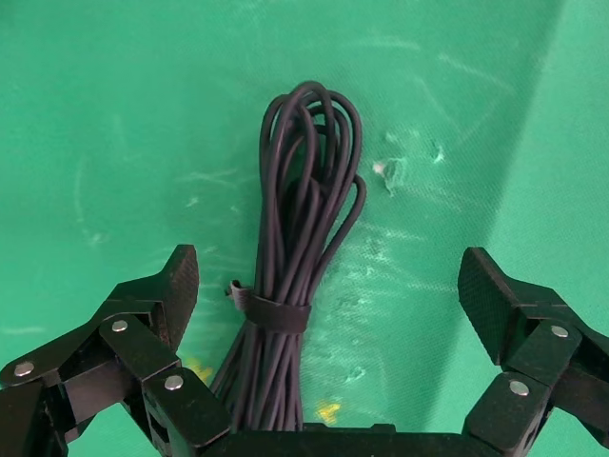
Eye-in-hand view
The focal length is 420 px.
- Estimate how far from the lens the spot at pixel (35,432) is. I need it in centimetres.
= 7.7
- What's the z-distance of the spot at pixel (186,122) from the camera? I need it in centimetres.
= 18.7
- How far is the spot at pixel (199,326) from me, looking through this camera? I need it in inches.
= 7.6
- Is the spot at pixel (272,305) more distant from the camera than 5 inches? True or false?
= true
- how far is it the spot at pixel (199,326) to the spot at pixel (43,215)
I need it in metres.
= 0.088
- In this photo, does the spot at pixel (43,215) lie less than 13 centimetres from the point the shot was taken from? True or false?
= false
